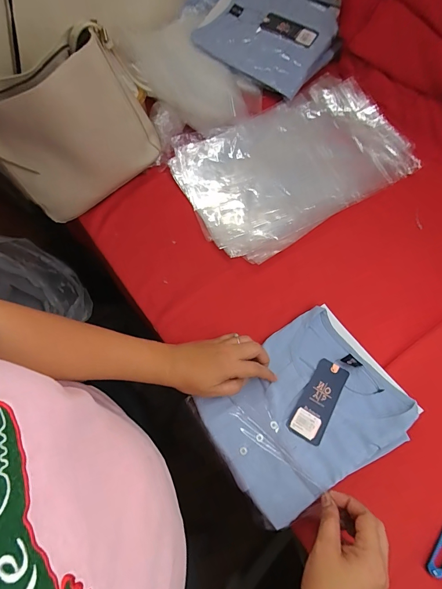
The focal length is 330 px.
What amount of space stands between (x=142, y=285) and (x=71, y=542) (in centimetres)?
43.0

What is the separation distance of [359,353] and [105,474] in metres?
0.397

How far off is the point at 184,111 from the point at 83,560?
2.258 feet

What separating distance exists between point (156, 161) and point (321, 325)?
1.482 ft

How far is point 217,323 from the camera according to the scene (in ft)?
1.862

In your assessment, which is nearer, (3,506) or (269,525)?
(3,506)

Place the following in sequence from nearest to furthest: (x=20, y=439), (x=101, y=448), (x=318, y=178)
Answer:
(x=20, y=439) → (x=101, y=448) → (x=318, y=178)

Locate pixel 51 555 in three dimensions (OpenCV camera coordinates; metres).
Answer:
(-0.096, 0.148, 0.186)

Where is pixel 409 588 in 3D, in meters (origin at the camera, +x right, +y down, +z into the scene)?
(0.242, 0.378, 0.421)

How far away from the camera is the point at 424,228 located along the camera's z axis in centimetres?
59.1

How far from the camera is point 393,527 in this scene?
0.444 meters

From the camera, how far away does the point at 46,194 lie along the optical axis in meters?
0.580

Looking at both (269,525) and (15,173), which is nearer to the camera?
(269,525)

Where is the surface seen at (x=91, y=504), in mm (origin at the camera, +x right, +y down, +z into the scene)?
(-90, 146, 228)

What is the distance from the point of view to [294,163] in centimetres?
64.0

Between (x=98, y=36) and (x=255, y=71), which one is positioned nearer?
(x=98, y=36)

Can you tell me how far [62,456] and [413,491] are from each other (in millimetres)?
470

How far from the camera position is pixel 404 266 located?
57.8 cm

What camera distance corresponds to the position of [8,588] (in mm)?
162

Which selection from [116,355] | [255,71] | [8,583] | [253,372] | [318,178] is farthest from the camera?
[255,71]

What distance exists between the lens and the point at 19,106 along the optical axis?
465 millimetres

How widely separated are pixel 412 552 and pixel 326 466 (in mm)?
160

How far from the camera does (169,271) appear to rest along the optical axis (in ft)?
1.949
